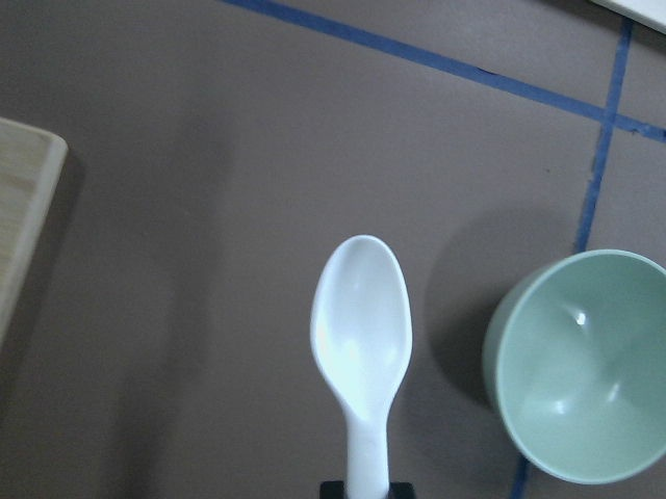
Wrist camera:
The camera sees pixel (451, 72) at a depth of 32 cm.
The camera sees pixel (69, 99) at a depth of 28 cm.
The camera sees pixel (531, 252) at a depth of 33 cm.
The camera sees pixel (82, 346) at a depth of 28 cm.
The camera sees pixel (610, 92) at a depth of 34 cm.
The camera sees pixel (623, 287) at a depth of 30 cm.
